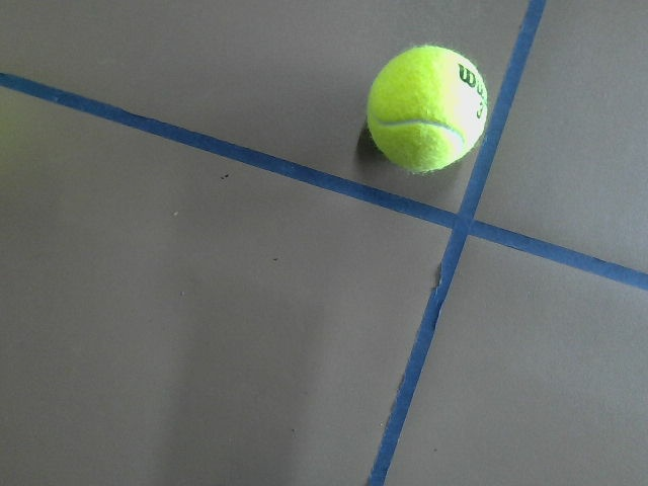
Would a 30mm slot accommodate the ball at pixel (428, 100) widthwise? No.
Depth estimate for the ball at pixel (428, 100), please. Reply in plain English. The ball at pixel (428, 100) appears at a camera distance of 244mm.
